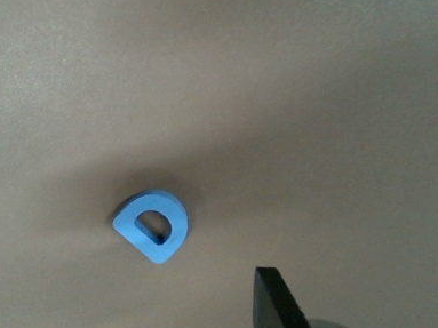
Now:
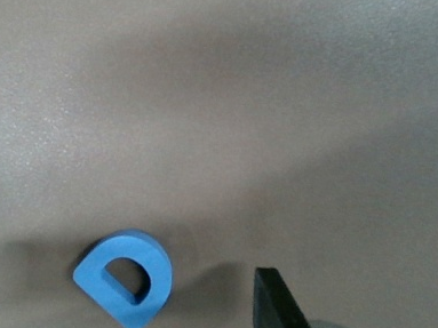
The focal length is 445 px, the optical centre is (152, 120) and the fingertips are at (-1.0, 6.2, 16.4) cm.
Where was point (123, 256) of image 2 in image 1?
[150, 209]
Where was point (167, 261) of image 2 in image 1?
[184, 212]
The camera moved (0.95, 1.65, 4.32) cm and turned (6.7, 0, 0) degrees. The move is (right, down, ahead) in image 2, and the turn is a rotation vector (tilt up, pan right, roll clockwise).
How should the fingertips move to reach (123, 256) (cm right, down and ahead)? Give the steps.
Same point in image 1: (150, 209)
Lens distortion: small
Corrected for the turn = (150, 209) rotated by (-6.7, 0, 0) degrees = (150, 265)
Disparity in x = 150 - 123 = 27 px
Pixels from centre = 150 - 152 = -2 px
Depth = (focal length * move right - pixels from centre * move ahead) / disparity = (445 * 0.95 - (-2) * 4.32) / 27 = (422.75 - (-8.64)) / 27 = 431.39 / 27 = 16.0 cm
Right of the camera = (x - centre x) * depth / focal length = (123 - 152) * 16.0 / 445 = -1.0 cm
Down from the camera = (y - centre y) * depth / focal length = (256 - 120) * 16.0 / 445 = 4.9 cm
Offset = (right, down, depth) - fingertips = (-1.0, 4.9, 16.0) - (-1.0, 6.2, 16.4) = (0.0, -1.3, -0.4) cm
Between the fingers? maybe
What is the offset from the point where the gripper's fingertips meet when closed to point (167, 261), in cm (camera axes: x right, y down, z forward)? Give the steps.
Same point in image 1: (184, 212)
Lens distortion: small
Corrected for the turn = (184, 212) rotated by (-6.7, 0, 0) degrees = (185, 268)
Disparity in x = 185 - 167 = 18 px
Pixels from centre = 185 - 152 = 33 px
Depth = (focal length * move right - pixels from centre * move ahead) / disparity = (445 * 0.95 - 33 * 4.32) / 18 = (422.75 - 142.56) / 18 = 280.19 / 18 = 15.6 cm
Right of the camera = (x - centre x) * depth / focal length = (167 - 152) * 15.6 / 445 = 0.5 cm
Down from the camera = (y - centre y) * depth / focal length = (261 - 120) * 15.6 / 445 = 4.9 cm
Offset = (right, down, depth) - fingertips = (0.5, 4.9, 15.6) - (-1.0, 6.2, 16.4) = (1.5, -1.3, -0.8) cm
Between the fingers? maybe
